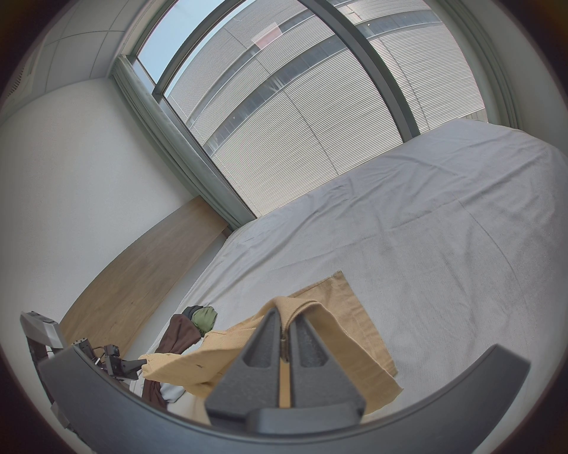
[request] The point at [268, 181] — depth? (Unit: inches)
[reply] around 46.3 in
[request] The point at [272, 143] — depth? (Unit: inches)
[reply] around 39.9 in
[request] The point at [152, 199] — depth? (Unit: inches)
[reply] around 38.1 in
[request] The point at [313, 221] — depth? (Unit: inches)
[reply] around 24.5 in
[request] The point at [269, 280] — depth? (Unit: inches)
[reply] around 19.0 in
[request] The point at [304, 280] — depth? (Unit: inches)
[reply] around 15.3 in
